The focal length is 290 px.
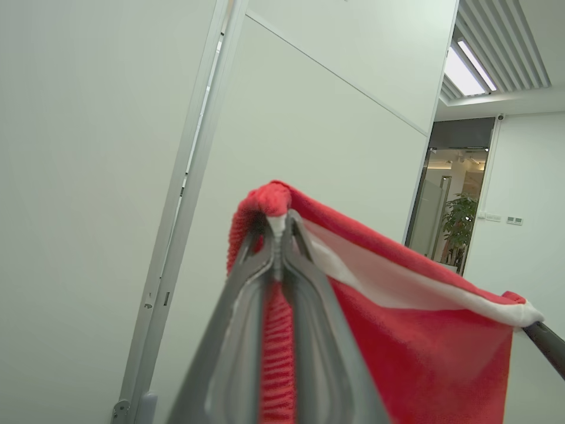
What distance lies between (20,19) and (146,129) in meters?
0.27

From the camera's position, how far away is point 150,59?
58.2 cm

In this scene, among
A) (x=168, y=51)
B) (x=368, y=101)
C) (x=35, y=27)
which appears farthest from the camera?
(x=368, y=101)

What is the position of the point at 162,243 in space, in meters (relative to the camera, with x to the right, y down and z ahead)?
(-0.287, 0.075, 0.671)

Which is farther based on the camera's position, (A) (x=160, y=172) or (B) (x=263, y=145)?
(B) (x=263, y=145)

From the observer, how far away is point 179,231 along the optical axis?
0.69 meters

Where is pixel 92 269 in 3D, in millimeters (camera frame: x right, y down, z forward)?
(-401, 121, 579)

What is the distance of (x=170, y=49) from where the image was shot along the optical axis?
0.61 metres

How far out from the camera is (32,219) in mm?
499

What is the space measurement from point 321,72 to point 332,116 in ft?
0.48

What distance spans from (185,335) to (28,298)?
0.37 meters

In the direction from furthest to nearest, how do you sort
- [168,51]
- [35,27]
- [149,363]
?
1. [149,363]
2. [168,51]
3. [35,27]

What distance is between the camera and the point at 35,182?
49.4 centimetres

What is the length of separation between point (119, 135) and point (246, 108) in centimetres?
32.9

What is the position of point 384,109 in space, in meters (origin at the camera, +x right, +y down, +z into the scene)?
(0.371, -0.375, 1.052)

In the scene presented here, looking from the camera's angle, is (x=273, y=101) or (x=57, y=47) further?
(x=273, y=101)

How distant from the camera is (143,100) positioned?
588 mm

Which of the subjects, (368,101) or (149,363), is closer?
(149,363)

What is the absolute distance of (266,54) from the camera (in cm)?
76.8

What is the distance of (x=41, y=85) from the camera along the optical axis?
1.535ft

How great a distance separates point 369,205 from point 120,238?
0.89 m

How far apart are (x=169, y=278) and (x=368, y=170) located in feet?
2.69

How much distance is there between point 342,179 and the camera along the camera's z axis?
1.05 meters
